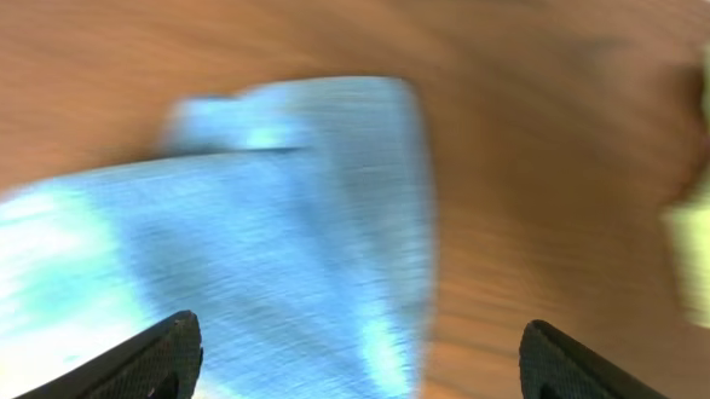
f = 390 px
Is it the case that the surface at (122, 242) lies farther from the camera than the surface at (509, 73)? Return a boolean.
false
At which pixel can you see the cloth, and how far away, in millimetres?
(242, 230), 218 mm
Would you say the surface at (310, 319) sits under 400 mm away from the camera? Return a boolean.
true
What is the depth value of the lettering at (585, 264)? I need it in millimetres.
I can't see the lettering here.
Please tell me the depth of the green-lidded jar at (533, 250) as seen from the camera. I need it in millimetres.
I can't answer that: there isn't a green-lidded jar in the photo.
